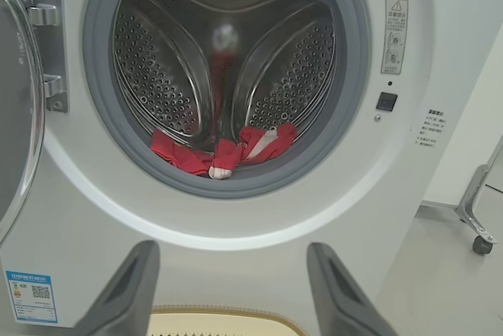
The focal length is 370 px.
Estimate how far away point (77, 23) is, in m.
0.386
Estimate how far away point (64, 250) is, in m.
0.516
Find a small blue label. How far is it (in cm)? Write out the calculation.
Position in the image: (30, 287)
Edge pixels: (12, 300), (53, 294)
Size in the image = sqrt((53 - 12)^2 + (300 - 294)^2) = 41 px
Real size: about 6.6 cm
Distance = focal length * real size / size in the image = 370 * 6.6 / 41 = 59.6 cm
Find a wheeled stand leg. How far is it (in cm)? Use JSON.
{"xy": [484, 241], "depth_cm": 105.7}
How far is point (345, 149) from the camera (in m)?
0.472
